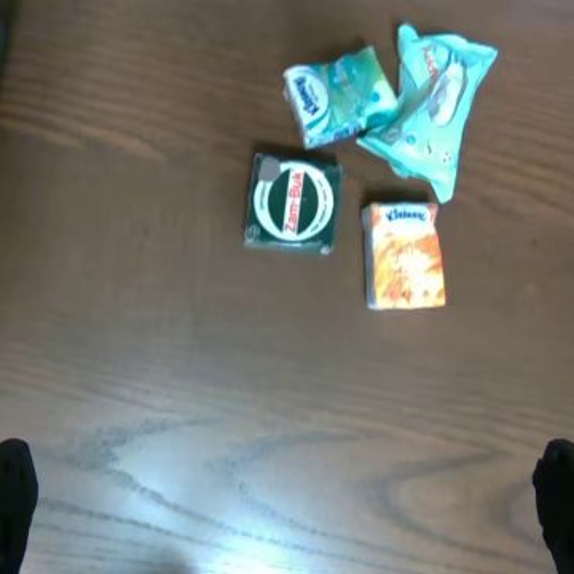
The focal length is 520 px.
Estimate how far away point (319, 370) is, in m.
0.379
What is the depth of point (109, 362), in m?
0.366
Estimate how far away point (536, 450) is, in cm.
39.0
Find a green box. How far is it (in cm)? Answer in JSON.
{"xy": [297, 184], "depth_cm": 36.2}
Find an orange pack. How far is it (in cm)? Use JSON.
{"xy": [402, 244], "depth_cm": 35.7}
